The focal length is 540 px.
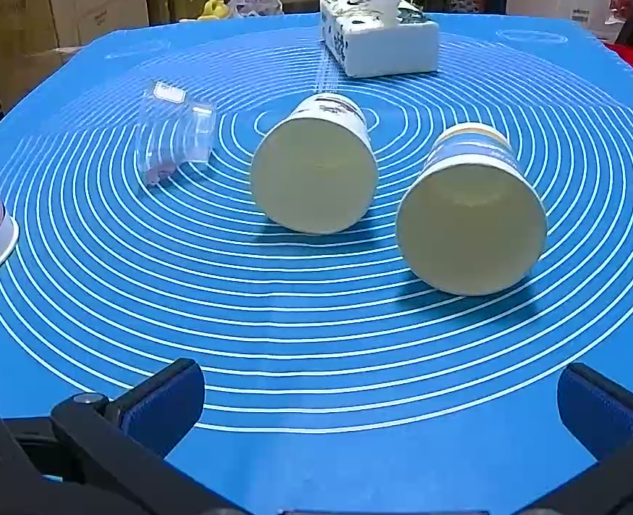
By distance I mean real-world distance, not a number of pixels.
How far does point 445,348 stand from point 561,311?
0.209 feet

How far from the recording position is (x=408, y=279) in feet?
0.883

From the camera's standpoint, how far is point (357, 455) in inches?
7.72

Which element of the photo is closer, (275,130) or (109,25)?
(275,130)

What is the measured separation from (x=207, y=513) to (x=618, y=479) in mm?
57

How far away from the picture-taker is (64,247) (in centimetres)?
31.0

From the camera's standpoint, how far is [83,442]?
0.081 meters

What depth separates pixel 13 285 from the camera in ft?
0.937

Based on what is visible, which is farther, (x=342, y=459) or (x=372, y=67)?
(x=372, y=67)

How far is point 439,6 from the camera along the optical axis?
0.882 meters

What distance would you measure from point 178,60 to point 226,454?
1.577 feet

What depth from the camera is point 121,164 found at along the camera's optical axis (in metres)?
0.386

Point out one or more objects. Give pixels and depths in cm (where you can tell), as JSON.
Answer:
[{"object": "white tissue box", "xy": [380, 39], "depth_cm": 45.6}, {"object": "blue mat", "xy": [312, 343], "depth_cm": 24.1}, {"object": "white patterned cup", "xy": [313, 173], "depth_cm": 28.1}, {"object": "blue-and-yellow cup", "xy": [472, 216], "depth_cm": 23.1}, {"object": "clear crumpled plastic cup", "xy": [174, 140]}]

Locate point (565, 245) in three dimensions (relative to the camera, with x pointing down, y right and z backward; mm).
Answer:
(-6, 139, -280)

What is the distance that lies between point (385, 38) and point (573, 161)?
0.678 ft

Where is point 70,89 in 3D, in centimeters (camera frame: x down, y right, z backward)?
(-17.9, -27.6, -53.3)

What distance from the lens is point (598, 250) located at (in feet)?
0.896

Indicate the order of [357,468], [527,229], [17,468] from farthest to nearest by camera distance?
1. [527,229]
2. [357,468]
3. [17,468]
